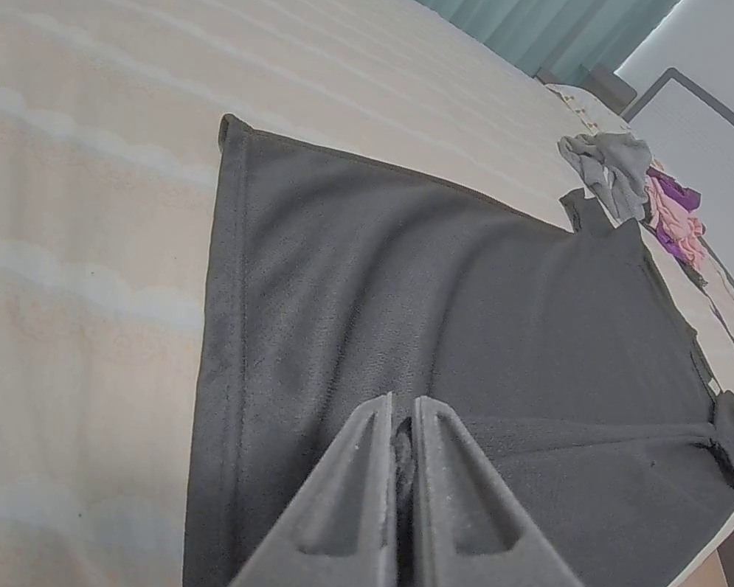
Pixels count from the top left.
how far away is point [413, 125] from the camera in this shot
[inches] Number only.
13.8
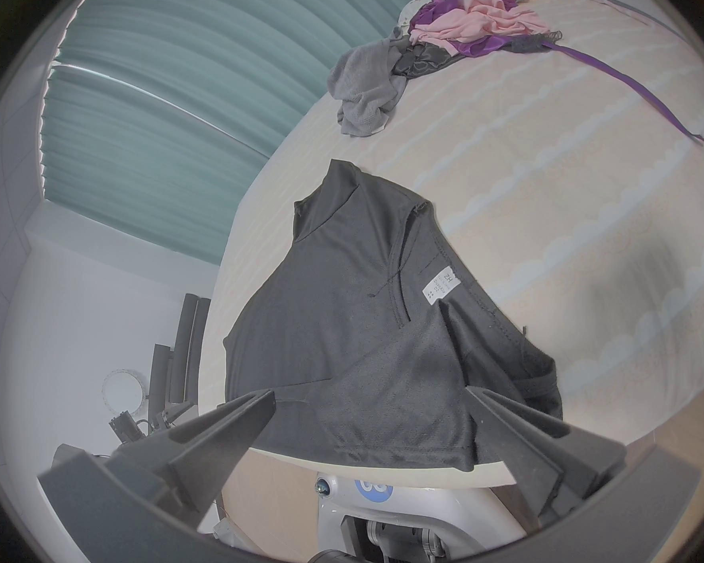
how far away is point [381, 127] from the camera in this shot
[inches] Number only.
12.2
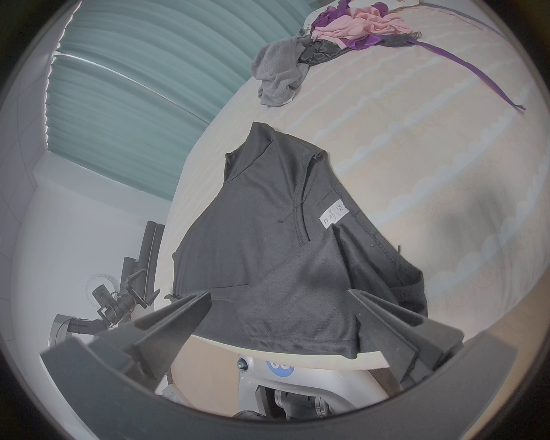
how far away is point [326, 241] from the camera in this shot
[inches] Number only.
5.7
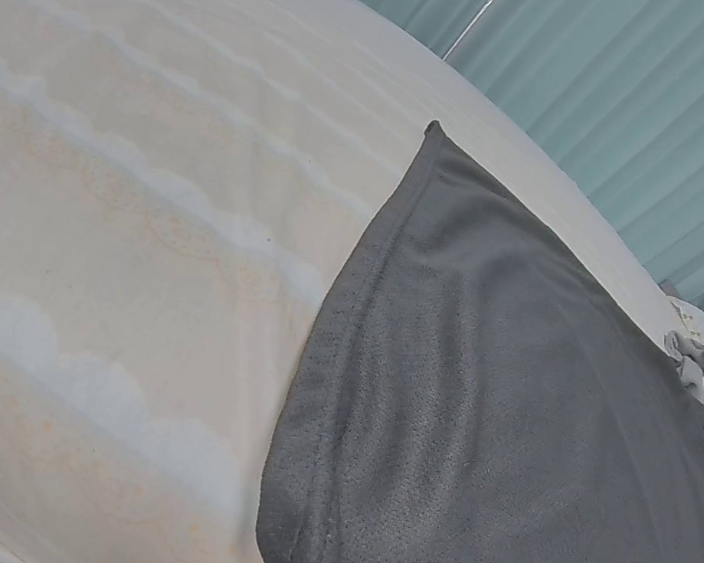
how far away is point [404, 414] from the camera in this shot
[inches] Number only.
5.1
